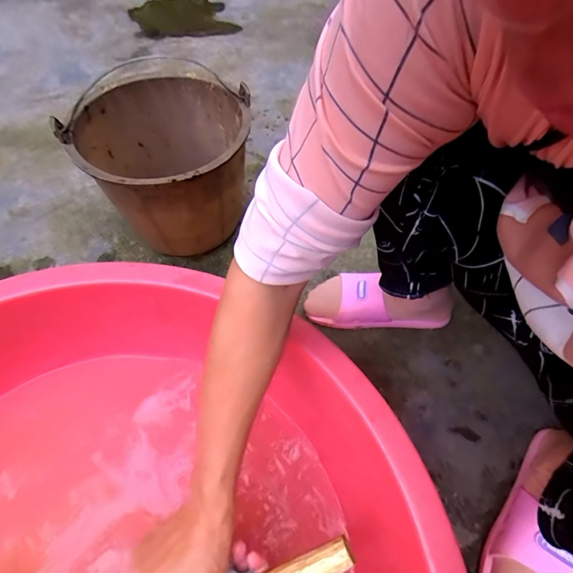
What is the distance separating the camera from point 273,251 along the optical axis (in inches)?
10.17

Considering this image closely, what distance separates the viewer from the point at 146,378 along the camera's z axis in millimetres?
509

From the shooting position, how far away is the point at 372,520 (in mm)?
368

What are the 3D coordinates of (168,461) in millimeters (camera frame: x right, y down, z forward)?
(-150, 222, 444)

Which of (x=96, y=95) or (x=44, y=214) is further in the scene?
(x=44, y=214)

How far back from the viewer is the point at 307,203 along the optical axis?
0.23m

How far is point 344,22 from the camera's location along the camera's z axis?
0.18m

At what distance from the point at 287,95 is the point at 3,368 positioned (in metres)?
0.96

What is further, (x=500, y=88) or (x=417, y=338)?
(x=417, y=338)

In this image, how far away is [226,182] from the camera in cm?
57.3

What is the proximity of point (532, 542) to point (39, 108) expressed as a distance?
149.0 centimetres

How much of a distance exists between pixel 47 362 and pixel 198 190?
328mm

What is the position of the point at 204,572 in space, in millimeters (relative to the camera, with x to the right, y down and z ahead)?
(-68, 237, 291)

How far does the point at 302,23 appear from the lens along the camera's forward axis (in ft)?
4.22

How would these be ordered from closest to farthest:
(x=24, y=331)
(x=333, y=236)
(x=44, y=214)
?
(x=333, y=236) → (x=24, y=331) → (x=44, y=214)

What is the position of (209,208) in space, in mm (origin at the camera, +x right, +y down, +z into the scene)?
(-125, -128, 572)

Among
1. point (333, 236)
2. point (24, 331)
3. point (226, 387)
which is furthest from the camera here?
point (24, 331)

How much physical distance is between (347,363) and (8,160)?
39.48 inches

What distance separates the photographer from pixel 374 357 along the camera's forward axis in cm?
56.8

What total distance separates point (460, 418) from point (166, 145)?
0.73 m

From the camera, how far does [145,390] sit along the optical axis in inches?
19.62

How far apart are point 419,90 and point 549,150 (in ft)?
0.26

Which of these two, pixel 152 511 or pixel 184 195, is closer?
pixel 152 511
